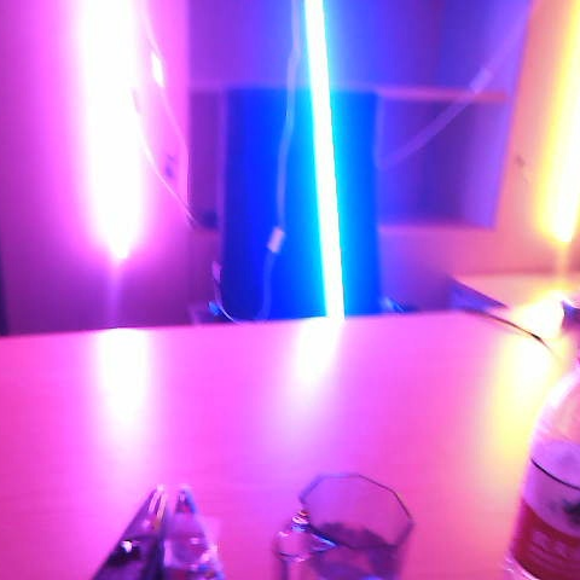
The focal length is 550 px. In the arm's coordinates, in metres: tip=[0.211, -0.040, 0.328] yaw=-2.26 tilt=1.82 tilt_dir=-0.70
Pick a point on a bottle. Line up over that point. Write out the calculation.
Bottle: pixel (556, 538)
Spot straight below the gripper: below the image
Error right in the image ≈ 0.256 m
Error up in the image ≈ 0.264 m
Image right, in the arm's axes = (cos(yaw), sin(yaw)) = (cos(-2.26), sin(-2.26)) = (-0.636, -0.772)
Image up, in the arm's axes = (-sin(yaw), cos(yaw)) = (0.772, -0.636)
Move = error right × image right + error up × image up = 0.256 × (-0.636, -0.772) + 0.264 × (0.772, -0.636) = (0.041, -0.366) m
Target = tip + move = (0.211, -0.040) + (0.041, -0.366) = (0.252, -0.406) m
Distance to move = √(0.041² + (-0.366)²) = 0.368 m
Lined up to begin with (within 0.02 m)? 0.368 ≥ 0.02, so no
